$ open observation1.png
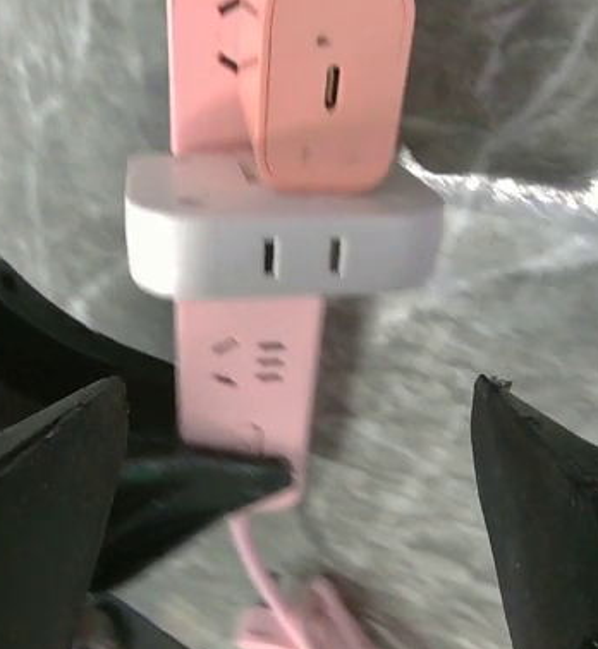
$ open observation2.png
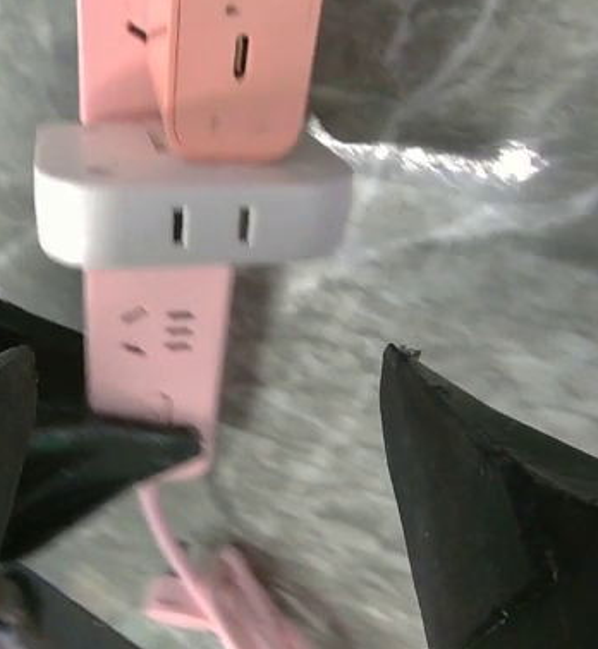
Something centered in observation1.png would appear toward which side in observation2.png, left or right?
left
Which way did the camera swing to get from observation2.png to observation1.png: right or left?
left
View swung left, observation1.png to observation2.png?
no
